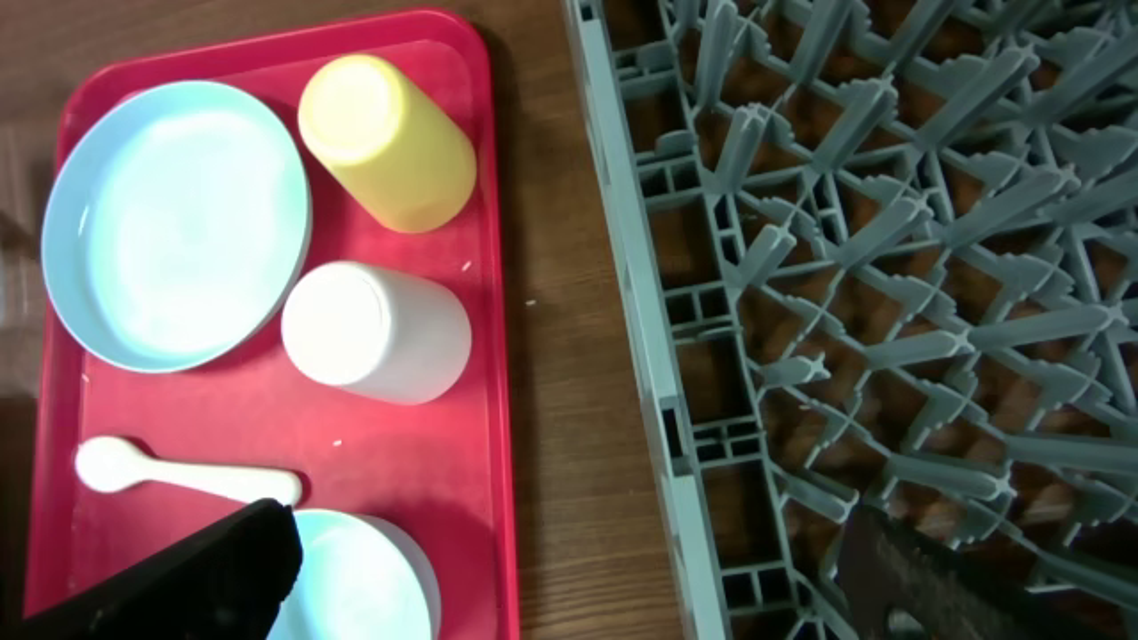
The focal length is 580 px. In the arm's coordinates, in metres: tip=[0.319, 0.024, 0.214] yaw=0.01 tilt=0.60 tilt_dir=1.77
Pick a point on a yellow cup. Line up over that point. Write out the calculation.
Yellow cup: pixel (381, 136)
Where the gripper would land: (617, 446)
Error right in the picture: about -0.104 m
Error up in the picture: about 0.143 m
Picture right, in the arm's axes = (cos(yaw), sin(yaw)) = (cos(0.01), sin(0.01)) = (1.000, 0.010)
Picture up, in the arm's axes = (-sin(yaw), cos(yaw)) = (-0.010, 1.000)
Move = error right * picture right + error up * picture up = -0.104 * (1.000, 0.010) + 0.143 * (-0.010, 1.000) = (-0.105, 0.142) m
Target = tip + move = (0.319, 0.024) + (-0.105, 0.142) = (0.214, 0.166) m
Length of the move = sqrt((-0.105)^2 + 0.142^2) = 0.177 m
Lined up before the move (within 0.02 m)? 0.177 >= 0.02, so no
